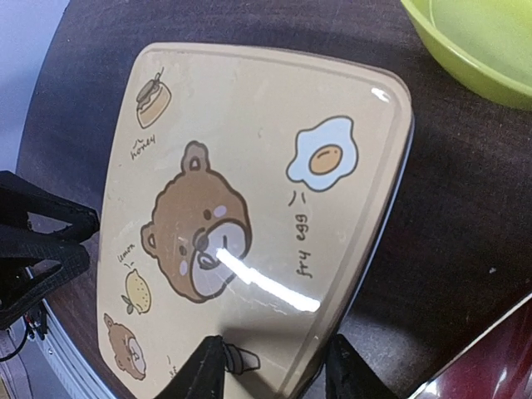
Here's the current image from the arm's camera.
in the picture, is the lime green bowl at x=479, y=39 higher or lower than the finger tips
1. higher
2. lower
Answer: 1.
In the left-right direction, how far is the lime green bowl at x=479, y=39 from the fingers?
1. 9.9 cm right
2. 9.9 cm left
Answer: 1.
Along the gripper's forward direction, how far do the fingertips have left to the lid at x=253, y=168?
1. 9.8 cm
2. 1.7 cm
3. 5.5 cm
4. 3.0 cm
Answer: 2.
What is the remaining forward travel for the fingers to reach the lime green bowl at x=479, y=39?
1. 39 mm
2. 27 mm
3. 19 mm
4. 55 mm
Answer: 4.
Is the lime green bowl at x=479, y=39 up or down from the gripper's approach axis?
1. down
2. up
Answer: 2.
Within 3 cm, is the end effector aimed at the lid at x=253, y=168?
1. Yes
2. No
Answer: 2.
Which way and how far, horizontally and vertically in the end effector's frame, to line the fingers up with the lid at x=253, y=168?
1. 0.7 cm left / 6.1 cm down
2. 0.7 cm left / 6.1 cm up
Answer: 2.
